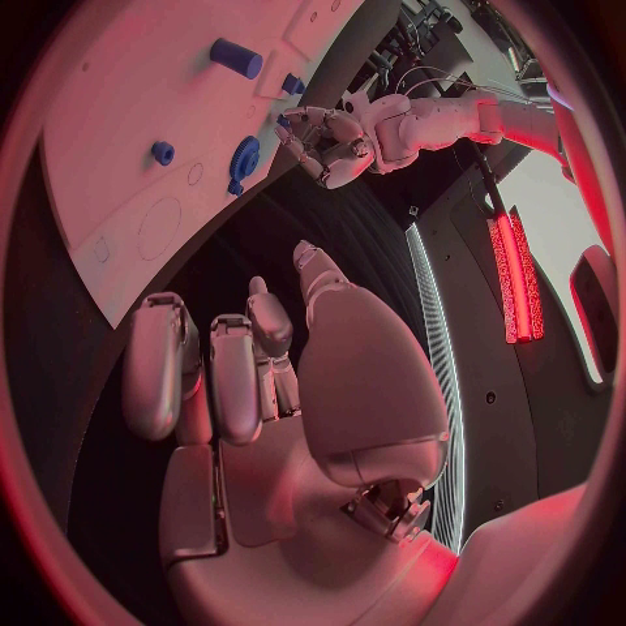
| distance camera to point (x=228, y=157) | 189 millimetres |
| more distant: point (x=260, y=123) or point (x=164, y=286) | Point (x=164, y=286) |
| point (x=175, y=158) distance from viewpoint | 110 millimetres |
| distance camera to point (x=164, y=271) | 214 millimetres |
